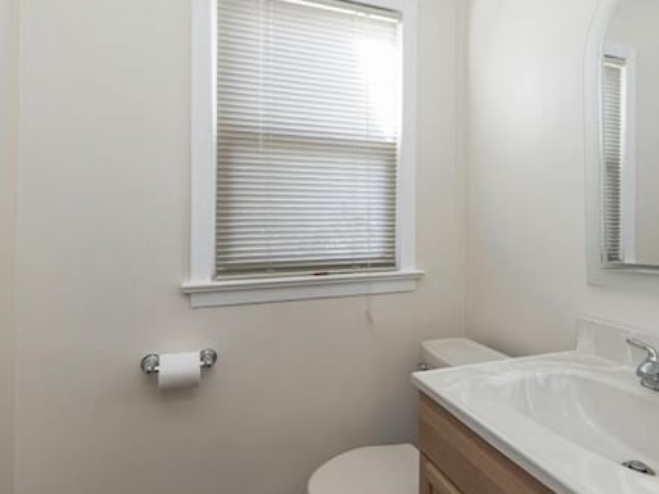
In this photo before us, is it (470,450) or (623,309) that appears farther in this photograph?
(623,309)

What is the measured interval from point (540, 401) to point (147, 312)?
4.24 ft

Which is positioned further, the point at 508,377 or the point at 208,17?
the point at 208,17

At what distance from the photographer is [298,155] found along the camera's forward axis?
168cm

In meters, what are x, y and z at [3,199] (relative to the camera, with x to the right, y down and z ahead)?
(-0.93, -0.15, 1.36)

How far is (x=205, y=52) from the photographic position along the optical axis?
1557 millimetres

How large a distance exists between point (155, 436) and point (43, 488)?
33cm

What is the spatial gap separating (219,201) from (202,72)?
467 mm

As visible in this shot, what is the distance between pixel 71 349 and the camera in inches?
59.8

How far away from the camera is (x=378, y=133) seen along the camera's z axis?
1763 millimetres

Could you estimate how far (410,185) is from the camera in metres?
1.79

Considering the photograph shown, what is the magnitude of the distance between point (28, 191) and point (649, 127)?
1.88 metres

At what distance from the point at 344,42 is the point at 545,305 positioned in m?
1.30

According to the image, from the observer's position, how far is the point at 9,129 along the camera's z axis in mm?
1378

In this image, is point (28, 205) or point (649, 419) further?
point (28, 205)

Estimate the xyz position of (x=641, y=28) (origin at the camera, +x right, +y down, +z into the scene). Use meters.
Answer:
(0.89, -0.62, 1.04)

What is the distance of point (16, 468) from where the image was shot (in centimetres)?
150

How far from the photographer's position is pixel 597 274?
118 centimetres

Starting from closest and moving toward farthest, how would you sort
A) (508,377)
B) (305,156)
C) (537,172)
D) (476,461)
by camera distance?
(476,461), (508,377), (537,172), (305,156)

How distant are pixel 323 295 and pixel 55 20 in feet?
4.22

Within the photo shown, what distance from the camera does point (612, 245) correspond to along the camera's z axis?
3.73 ft

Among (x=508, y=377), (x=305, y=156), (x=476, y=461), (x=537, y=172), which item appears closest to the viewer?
(x=476, y=461)

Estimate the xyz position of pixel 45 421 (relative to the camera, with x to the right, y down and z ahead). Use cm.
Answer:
(-89, 55, 151)
